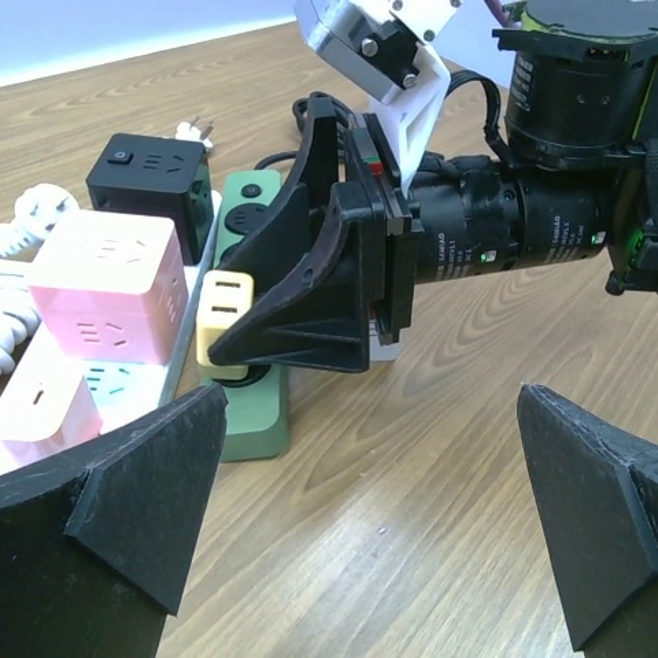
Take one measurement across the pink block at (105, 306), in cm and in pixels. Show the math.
Physical size: about 7.9 cm
Edge pixels: (100, 359), (115, 215)
Apparent size = sqrt((115 - 100)^2 + (359 - 215)^2) = 145 px
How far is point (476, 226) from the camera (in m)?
0.24
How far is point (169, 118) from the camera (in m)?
0.53
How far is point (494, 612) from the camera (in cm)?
27.2
